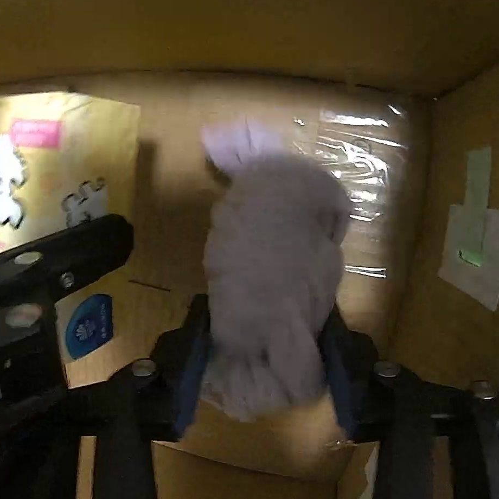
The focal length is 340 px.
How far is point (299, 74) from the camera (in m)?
0.14
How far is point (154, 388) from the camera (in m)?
0.07
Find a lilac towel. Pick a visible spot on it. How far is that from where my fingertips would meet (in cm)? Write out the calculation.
Where the fingertips would meet: pixel (267, 310), depth ≈ 12.9 cm
Lilac towel: pixel (282, 218), depth ≈ 11.2 cm
Forward = object depth - fingertip depth = 11.2 - 12.9 = -1.7 cm
Right of the fingertips ≈ 0.5 cm
Down from the fingertips ≈ -3.6 cm
Total distance = √(forward² + right² + down²) = √((-1.7)² + 0.5² + (-3.6)²) = 4.0 cm
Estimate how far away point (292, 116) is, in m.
0.15
